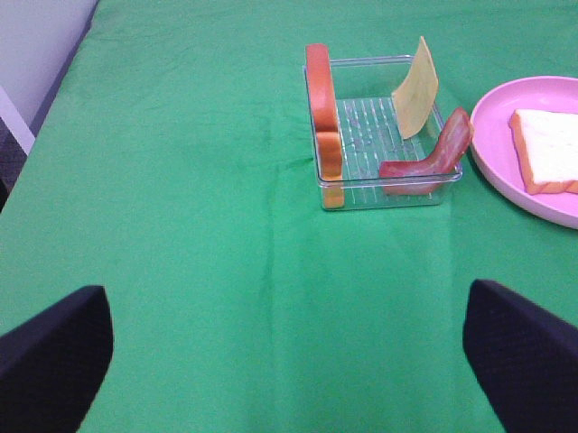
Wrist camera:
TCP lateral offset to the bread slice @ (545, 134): Right 268 mm.
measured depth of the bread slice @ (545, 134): 459 mm.
